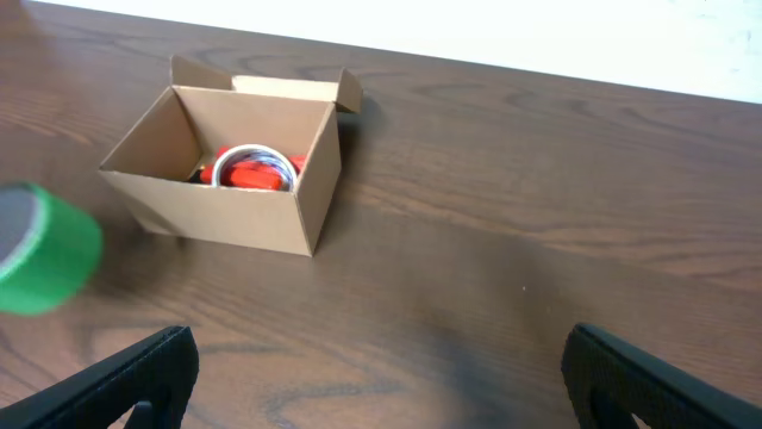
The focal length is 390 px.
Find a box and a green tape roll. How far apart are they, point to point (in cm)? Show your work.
Box: at (218, 109), depth ~ 44.4 cm
Green tape roll: at (51, 237), depth ~ 27.6 cm
Offset across the image ~ 14.7 cm
Depth offset = 44.4 - 27.6 = 16.8 cm
Distance = sqrt(offset across the image**2 + depth offset**2) = sqrt(14.7**2 + 16.8**2) = 22.3 cm
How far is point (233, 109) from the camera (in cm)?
43.9
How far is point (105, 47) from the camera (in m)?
0.688
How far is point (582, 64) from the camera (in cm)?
60.3
